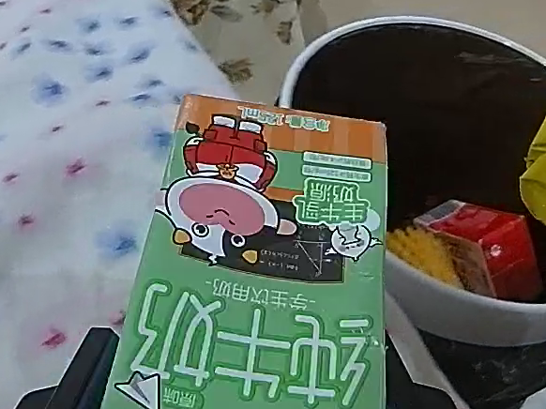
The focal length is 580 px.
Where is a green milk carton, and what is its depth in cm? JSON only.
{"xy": [246, 382], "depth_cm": 9.2}
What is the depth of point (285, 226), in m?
0.11
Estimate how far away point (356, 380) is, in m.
0.09
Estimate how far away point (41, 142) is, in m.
0.20
